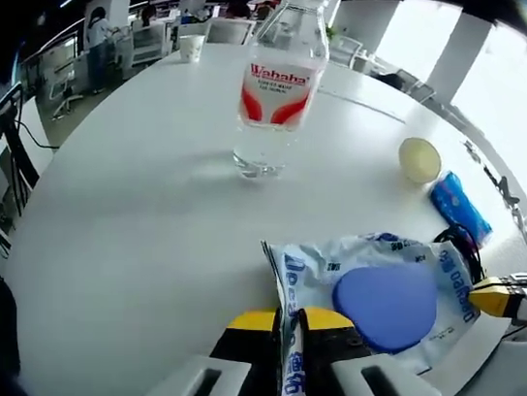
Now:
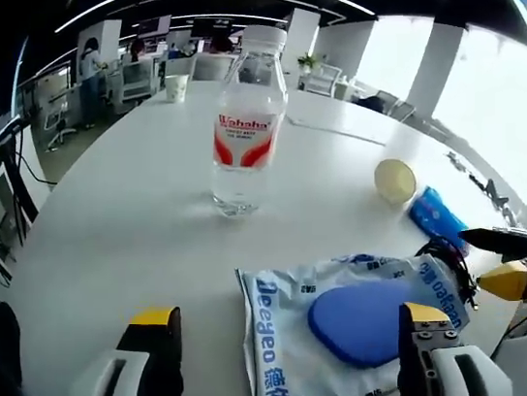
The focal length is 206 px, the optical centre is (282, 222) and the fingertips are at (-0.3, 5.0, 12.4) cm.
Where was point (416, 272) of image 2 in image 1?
[436, 259]
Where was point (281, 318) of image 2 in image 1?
[306, 298]
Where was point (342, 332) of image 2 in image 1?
[365, 315]
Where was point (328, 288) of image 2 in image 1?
[353, 267]
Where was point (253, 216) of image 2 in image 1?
[274, 180]
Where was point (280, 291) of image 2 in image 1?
[307, 269]
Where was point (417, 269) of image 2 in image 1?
[437, 256]
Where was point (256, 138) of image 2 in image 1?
[291, 93]
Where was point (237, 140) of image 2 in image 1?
[270, 93]
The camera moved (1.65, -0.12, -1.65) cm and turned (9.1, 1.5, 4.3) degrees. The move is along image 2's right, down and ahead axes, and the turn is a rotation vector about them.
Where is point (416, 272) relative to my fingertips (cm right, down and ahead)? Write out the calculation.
Match in image 1: (436, 259)
Lens distortion: too large to triangulate
Depth by eye ~ 18.6 cm
Right of the camera ~ 14.5 cm
Down from the camera ~ 5.4 cm
Offset = (right, down, depth) - fingertips = (14.5, 5.4, 18.6) - (-0.3, 5.0, 12.4) = (14.8, 0.4, 6.2) cm
Between the fingers? no
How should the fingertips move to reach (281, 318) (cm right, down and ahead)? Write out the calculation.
Match in image 1: (306, 298)
Lens distortion: small
With the camera's turn undone = (306, 298) rotated by (-9.1, -1.5, -4.3) degrees = (309, 335)
Shift in x = 309 - 281 = 28 px
Pixels from centre = 309 - 282 = 27 px
Depth = (focal length * move right - pixels from centre * move ahead) / shift = (206 * 1.65 - 27 * (-1.65)) / 28 = (339.9 - (-44.55)) / 28 = 384.45 / 28 = 13.7 cm
Right of the camera ~ -0.1 cm
Down from the camera ~ 6.9 cm
Offset = (right, down, depth) - fingertips = (-0.1, 6.9, 13.7) - (-0.3, 5.0, 12.4) = (0.2, 1.9, 1.3) cm
Between the fingers? no
